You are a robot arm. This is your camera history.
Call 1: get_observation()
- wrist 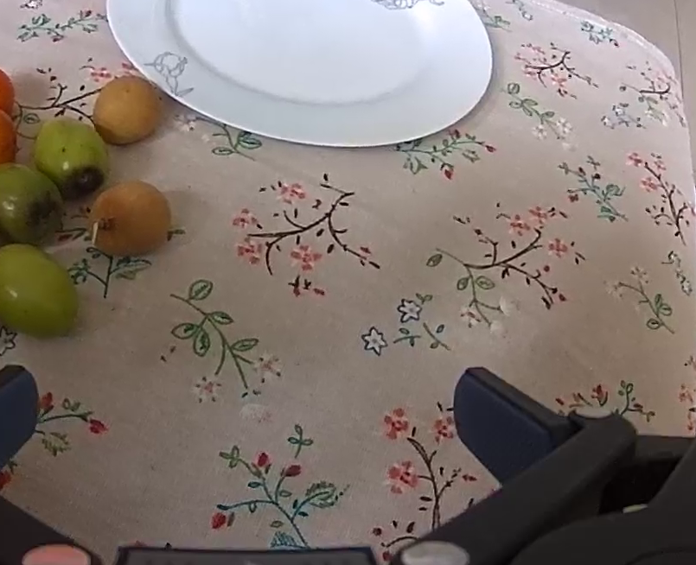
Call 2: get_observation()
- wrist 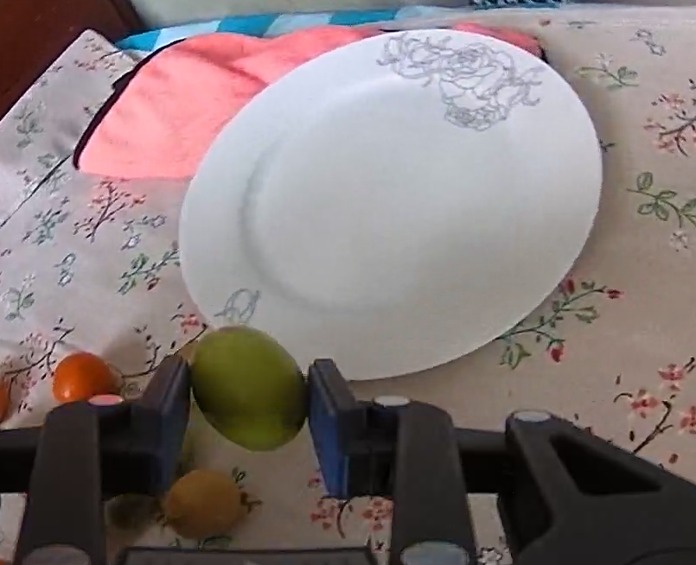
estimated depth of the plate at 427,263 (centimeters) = 27.0
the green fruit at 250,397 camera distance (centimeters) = 13.4
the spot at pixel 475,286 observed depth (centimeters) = 25.2
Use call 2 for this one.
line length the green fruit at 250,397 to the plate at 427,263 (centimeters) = 14.9
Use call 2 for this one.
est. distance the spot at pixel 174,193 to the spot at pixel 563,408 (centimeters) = 25.2
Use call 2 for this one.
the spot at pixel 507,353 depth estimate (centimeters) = 24.2
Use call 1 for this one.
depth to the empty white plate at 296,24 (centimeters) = 31.7
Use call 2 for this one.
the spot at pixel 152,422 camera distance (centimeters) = 10.0
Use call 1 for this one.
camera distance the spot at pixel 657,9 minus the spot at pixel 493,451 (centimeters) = 116.4
